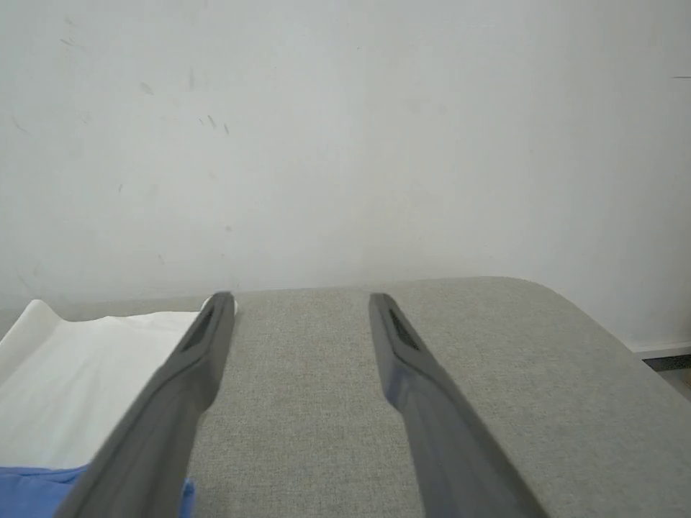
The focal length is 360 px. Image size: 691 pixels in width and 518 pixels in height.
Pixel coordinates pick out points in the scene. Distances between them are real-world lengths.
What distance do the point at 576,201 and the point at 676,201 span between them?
17.4cm

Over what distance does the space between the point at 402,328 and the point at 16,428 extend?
1.115ft

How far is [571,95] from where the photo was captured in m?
0.515

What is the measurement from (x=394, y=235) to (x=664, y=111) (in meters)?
0.418

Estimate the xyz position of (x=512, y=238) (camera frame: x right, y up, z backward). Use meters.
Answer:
(0.271, 0.033, -0.619)

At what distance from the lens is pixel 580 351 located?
0.362 m

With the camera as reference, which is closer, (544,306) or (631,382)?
(631,382)

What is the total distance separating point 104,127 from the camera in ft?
1.522

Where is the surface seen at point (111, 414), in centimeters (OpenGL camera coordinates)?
(-19.0, -12.7, -26.6)

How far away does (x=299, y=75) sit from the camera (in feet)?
1.524

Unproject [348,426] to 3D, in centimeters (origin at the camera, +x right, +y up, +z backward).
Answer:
(0.1, -12.5, -26.8)

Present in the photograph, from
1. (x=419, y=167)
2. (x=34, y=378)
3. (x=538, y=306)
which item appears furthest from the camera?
(x=419, y=167)

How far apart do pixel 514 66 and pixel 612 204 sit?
28.7 centimetres

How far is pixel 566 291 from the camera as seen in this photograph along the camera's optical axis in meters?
0.686

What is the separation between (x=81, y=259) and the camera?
22.03 inches

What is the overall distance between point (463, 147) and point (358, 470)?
453mm

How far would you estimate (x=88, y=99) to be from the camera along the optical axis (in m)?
0.444

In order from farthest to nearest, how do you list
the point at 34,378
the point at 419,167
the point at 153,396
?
the point at 419,167
the point at 34,378
the point at 153,396

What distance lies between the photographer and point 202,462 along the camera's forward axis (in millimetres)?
236

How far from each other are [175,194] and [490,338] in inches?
18.40

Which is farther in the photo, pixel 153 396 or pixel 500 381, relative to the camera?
pixel 500 381

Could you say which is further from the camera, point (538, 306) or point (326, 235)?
point (326, 235)

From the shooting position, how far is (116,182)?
50.4cm
